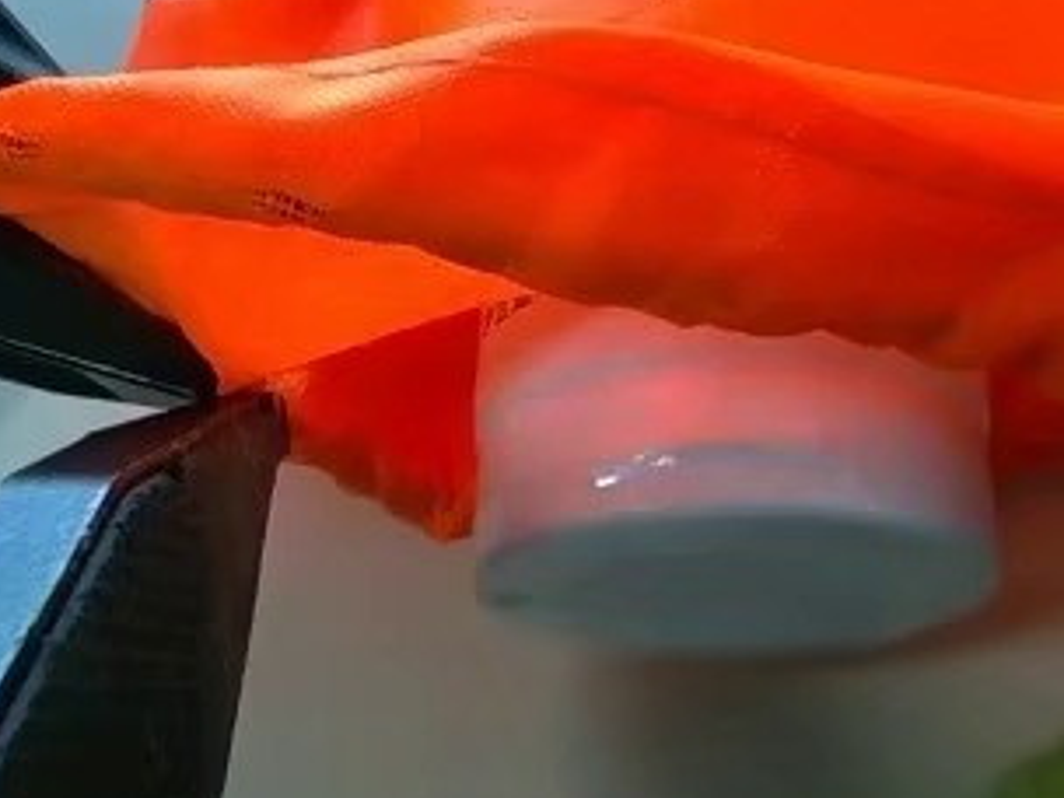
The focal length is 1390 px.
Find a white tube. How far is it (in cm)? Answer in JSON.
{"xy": [733, 516], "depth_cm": 8.2}
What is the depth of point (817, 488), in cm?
8.2
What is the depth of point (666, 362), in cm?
8.5
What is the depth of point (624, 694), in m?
0.114
